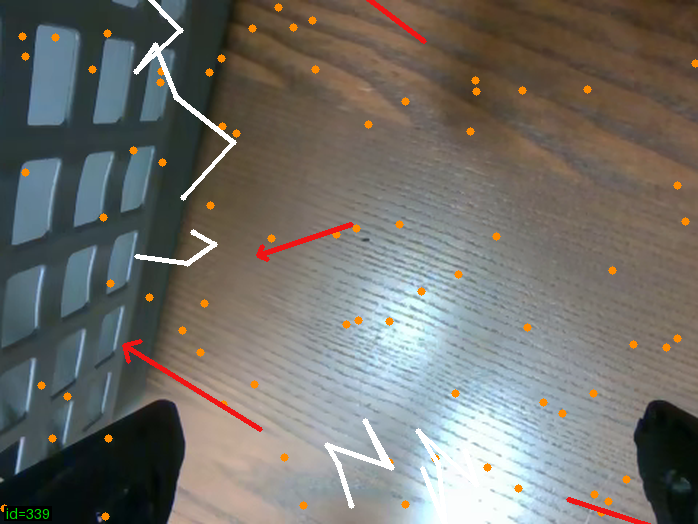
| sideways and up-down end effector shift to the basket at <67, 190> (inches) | left: 4, then up: 1 |
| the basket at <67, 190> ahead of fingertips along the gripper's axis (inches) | 3 |
